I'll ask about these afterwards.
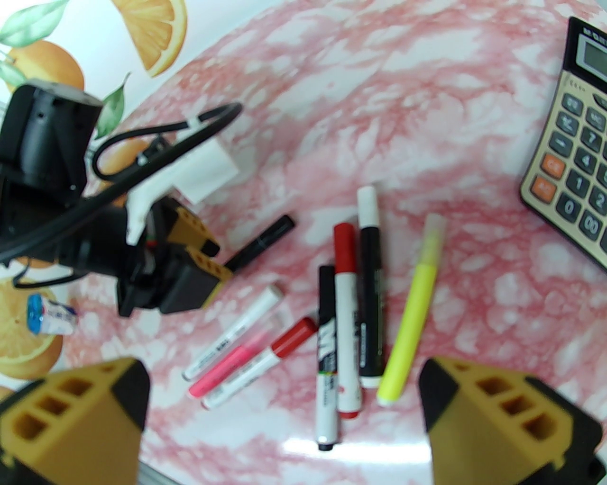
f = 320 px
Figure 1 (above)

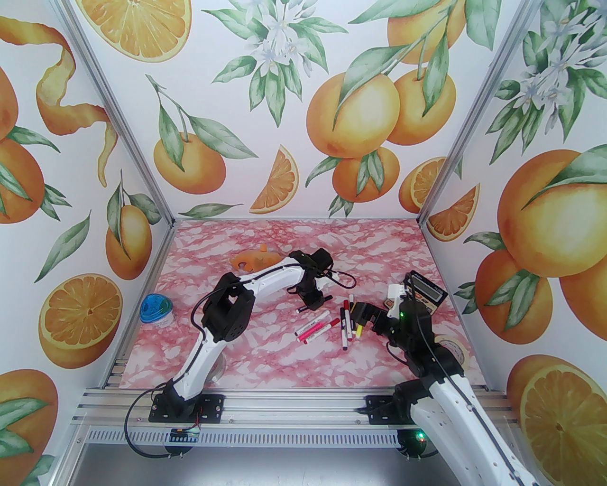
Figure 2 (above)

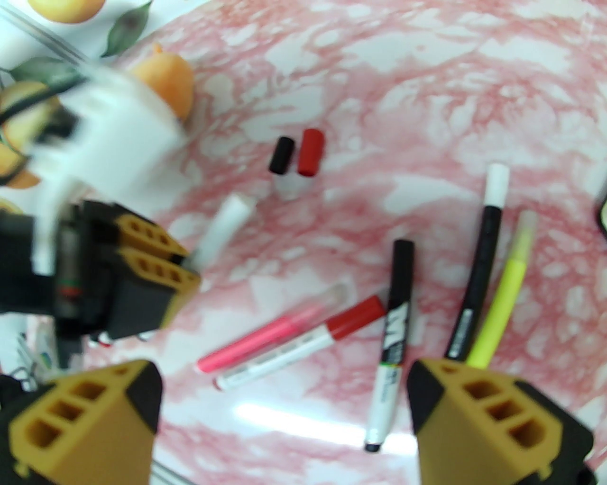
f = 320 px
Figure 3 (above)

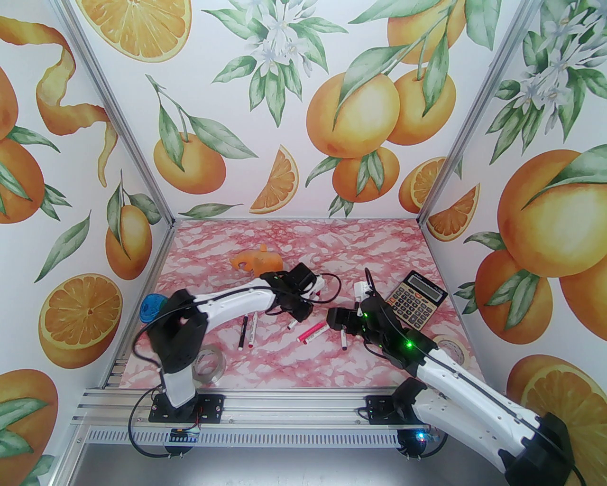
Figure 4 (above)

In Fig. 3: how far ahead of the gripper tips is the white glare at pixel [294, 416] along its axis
Approximately 2.3 inches
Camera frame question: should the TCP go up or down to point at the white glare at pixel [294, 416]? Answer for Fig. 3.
Down
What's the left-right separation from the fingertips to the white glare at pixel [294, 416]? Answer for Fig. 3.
Right: 0.2 inches
